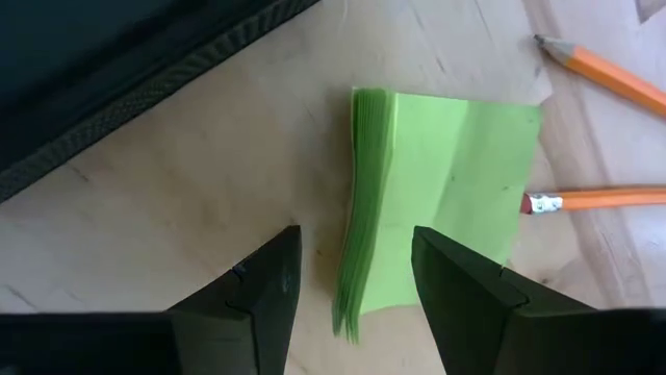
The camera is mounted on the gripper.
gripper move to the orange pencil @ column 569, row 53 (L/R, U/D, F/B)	7.2 centimeters to the right, 5.7 centimeters up, 2.8 centimeters forward
